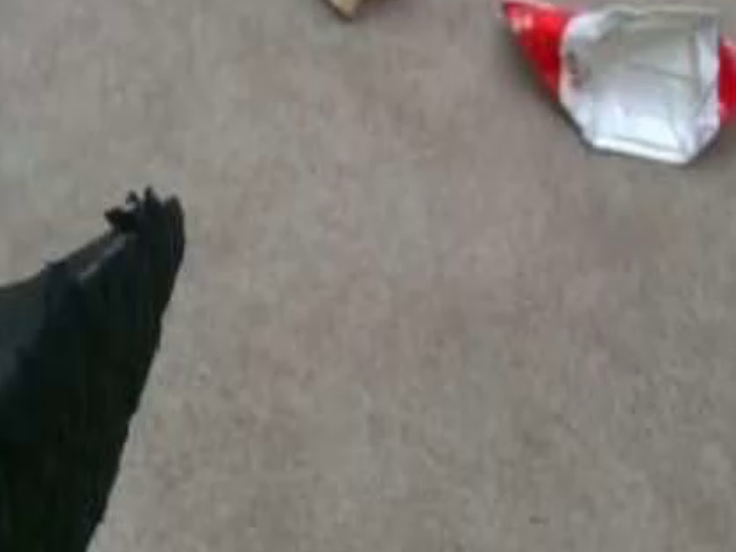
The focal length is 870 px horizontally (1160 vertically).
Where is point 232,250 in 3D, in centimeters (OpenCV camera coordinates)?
(-6.7, -1.0, 45.0)

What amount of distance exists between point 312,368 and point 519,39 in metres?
0.217

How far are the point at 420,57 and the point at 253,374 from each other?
218 mm

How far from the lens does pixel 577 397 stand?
408 millimetres

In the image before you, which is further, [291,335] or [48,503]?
[291,335]

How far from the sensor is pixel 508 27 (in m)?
0.578

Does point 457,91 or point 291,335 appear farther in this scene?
point 457,91

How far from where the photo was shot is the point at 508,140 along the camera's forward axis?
0.511 meters

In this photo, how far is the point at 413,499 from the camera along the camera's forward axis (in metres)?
0.375

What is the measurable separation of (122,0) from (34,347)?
512mm

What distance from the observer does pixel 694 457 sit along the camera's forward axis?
39.1 cm

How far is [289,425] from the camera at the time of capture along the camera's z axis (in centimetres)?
39.3

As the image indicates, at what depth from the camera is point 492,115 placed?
525mm

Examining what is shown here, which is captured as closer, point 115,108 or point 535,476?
point 535,476

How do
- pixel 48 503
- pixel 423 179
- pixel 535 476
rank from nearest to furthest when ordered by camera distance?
pixel 48 503
pixel 535 476
pixel 423 179

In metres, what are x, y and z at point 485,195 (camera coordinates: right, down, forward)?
(0.068, -0.034, 0.484)

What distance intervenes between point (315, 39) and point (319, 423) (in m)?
0.229

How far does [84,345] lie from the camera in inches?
3.77

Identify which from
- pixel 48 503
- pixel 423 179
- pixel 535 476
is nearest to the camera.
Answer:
pixel 48 503

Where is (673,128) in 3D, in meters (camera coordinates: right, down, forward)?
(0.186, -0.067, 0.506)

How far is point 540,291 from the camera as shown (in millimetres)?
445

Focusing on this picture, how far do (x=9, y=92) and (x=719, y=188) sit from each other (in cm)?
41.3

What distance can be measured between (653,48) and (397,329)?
209 mm
